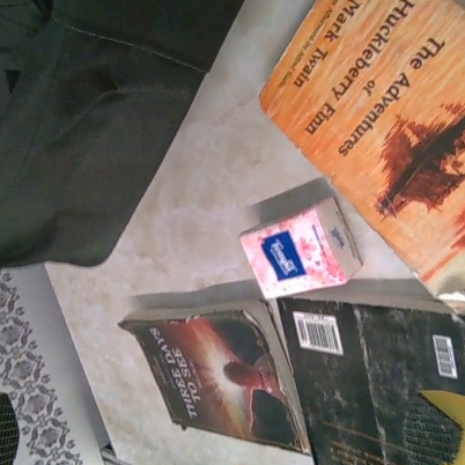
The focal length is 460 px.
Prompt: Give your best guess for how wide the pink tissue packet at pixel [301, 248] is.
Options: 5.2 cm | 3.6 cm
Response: 5.2 cm

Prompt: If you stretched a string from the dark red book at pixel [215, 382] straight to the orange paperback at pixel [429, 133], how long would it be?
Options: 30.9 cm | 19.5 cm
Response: 30.9 cm

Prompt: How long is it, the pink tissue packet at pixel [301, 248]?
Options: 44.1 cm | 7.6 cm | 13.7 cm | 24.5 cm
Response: 7.6 cm

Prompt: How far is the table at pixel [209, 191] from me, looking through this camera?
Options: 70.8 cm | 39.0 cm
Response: 39.0 cm

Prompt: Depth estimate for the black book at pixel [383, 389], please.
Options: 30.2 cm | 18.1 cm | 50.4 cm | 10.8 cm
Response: 30.2 cm

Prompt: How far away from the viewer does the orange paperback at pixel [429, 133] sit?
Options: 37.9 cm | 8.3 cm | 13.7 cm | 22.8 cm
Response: 22.8 cm

